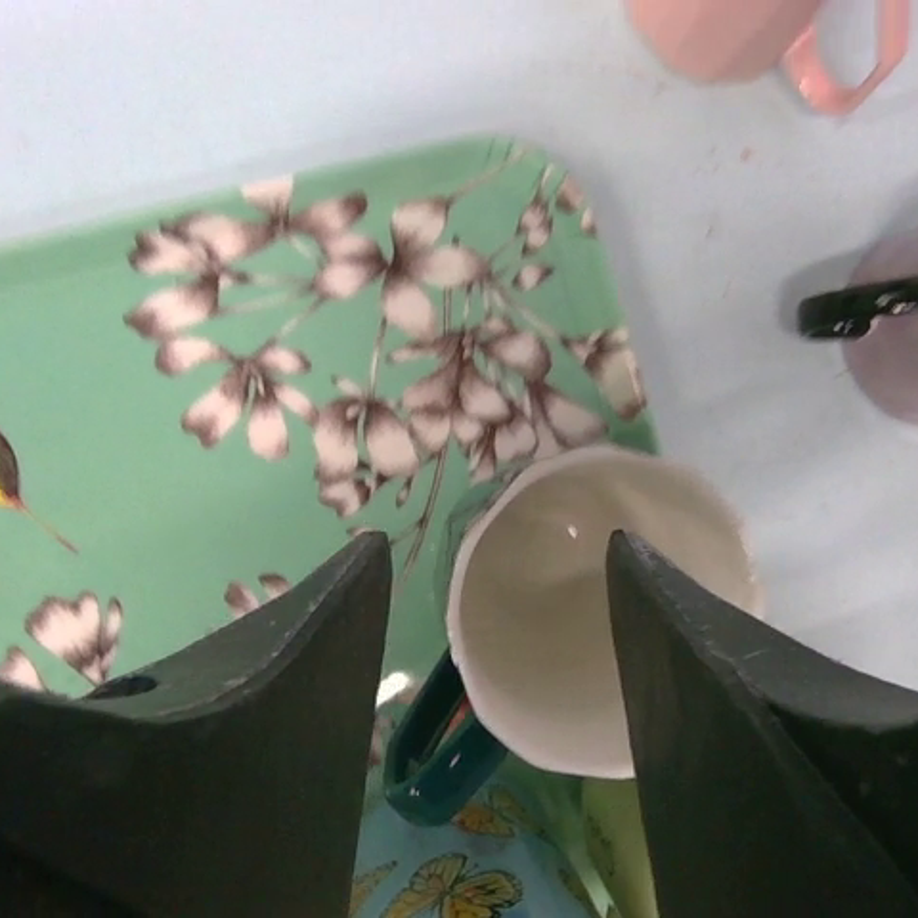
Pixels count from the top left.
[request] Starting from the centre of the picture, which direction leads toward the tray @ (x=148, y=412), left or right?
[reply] left
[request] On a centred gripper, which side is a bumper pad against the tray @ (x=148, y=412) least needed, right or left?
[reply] right
